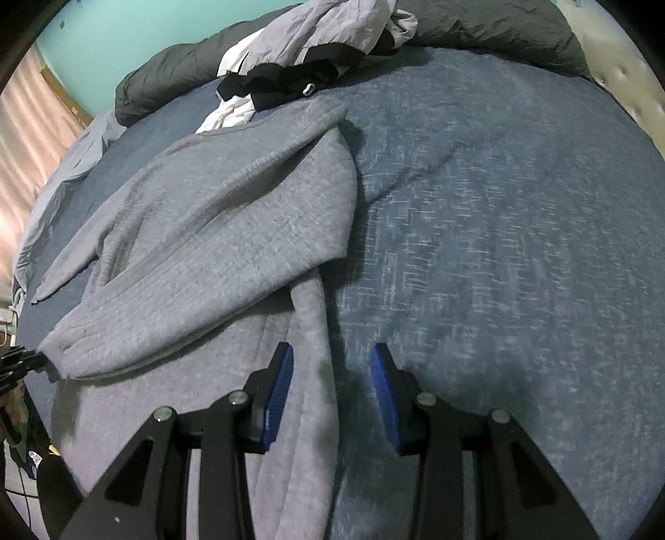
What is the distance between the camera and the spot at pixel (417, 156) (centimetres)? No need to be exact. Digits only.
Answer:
24
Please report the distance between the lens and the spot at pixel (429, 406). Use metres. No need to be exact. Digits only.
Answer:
0.07
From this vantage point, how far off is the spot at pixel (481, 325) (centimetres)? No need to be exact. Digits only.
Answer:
16
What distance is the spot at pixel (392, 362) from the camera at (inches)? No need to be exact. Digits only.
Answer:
4
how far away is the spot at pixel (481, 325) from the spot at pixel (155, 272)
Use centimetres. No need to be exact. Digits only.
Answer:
33
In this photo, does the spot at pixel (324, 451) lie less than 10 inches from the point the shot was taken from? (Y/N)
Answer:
Y
